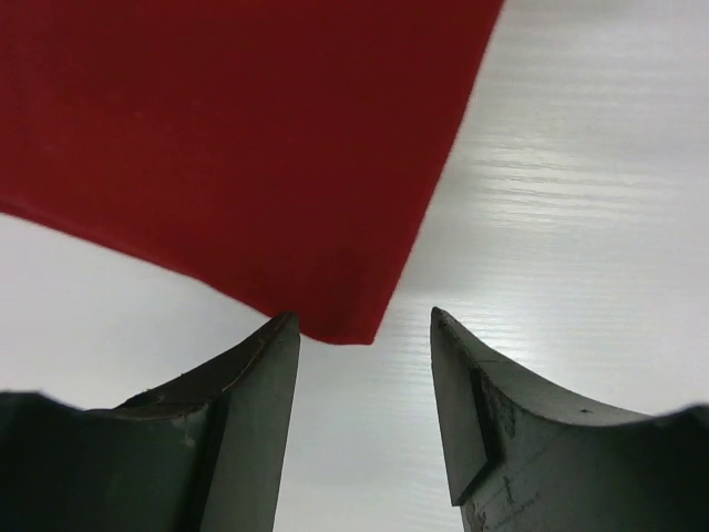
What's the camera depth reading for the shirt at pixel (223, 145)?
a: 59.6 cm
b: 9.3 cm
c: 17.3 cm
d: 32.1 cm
c
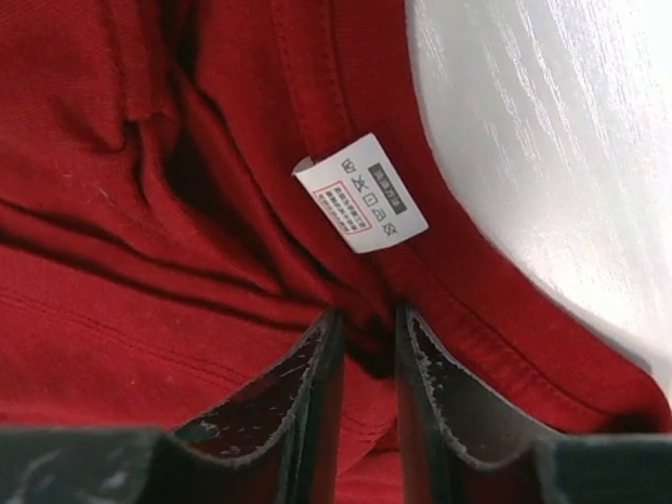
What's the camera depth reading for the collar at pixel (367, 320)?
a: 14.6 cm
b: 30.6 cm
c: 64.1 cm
a
